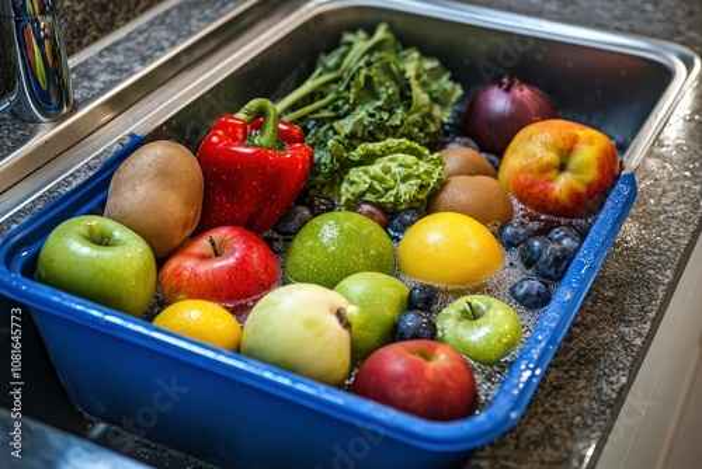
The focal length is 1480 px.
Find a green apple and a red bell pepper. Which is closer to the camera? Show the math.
Green apple: pixel (98, 263), depth ≈ 93.9 cm
Red bell pepper: pixel (252, 167), depth ≈ 106.9 cm
Comparison: 93.9 < 106.9
Closer to the camera: green apple
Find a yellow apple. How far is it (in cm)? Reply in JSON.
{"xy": [559, 167], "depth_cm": 113.3}
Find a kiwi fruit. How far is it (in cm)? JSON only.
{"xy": [157, 194], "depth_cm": 100.2}
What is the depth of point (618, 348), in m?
0.946
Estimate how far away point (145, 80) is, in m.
1.169
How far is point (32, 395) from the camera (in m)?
1.013
